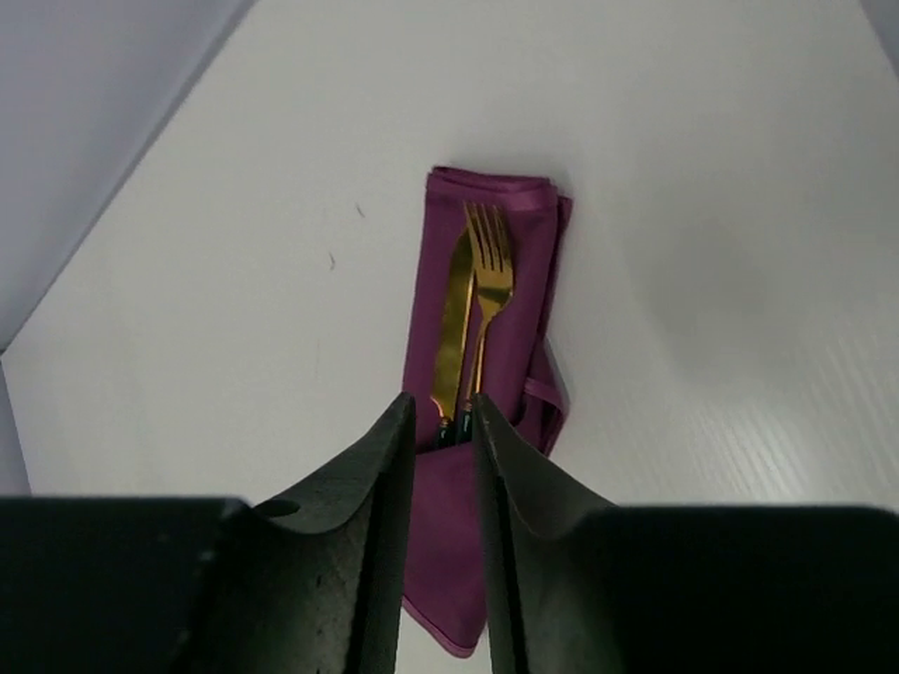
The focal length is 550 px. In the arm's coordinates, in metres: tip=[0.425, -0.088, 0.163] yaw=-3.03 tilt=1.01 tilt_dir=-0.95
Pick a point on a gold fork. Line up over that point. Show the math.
Gold fork: at (489, 267)
Where the gripper would land: (626, 366)
Error right in the image ≈ -0.060 m
Error up in the image ≈ 0.047 m
Image right, in the arm's axes = (cos(yaw), sin(yaw)) = (cos(-3.03), sin(-3.03)) = (-0.994, -0.111)
Image up, in the arm's axes = (-sin(yaw), cos(yaw)) = (0.111, -0.994)
Move = error right × image right + error up × image up = -0.060 × (-0.994, -0.111) + 0.047 × (0.111, -0.994) = (0.065, -0.040) m
Target = tip + move = (0.425, -0.088) + (0.065, -0.040) = (0.490, -0.128) m
Distance to move = √(0.065² + (-0.040)²) = 0.076 m
Lined up to begin with (within 0.02 m)? 0.076 ≥ 0.02, so no
